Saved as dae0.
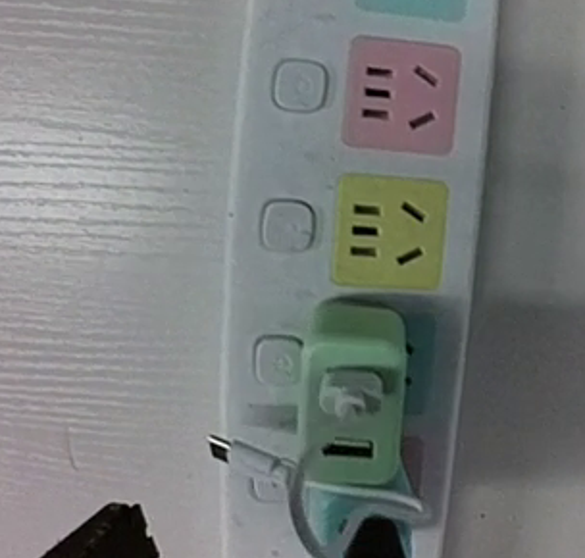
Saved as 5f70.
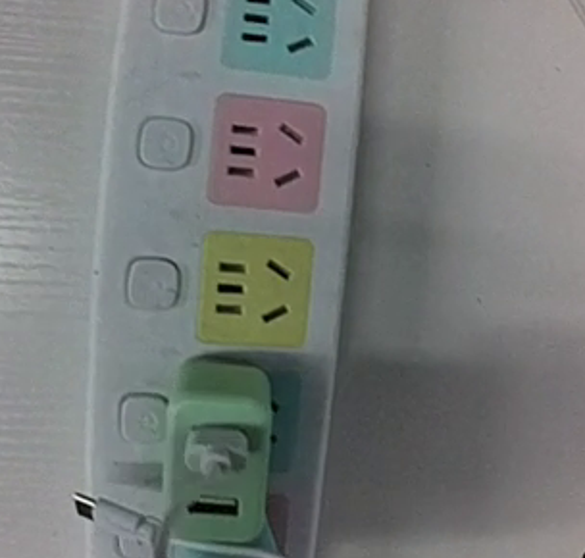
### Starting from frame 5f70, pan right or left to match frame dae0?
left

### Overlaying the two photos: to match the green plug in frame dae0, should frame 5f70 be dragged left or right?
right

